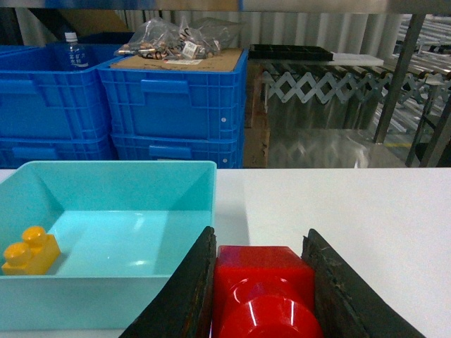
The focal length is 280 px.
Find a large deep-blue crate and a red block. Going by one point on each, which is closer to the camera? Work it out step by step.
Large deep-blue crate: at (166, 103), depth ≈ 64.9 cm
Red block: at (263, 285), depth ≈ 8.0 cm
Depths: 8.0 < 64.9
Answer: red block
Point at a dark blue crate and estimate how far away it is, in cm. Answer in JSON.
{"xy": [17, 151], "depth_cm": 67.7}
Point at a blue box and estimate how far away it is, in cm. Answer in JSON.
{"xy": [125, 221], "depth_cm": 49.3}
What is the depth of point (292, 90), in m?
1.51
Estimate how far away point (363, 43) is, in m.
2.01
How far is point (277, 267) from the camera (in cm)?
8.6
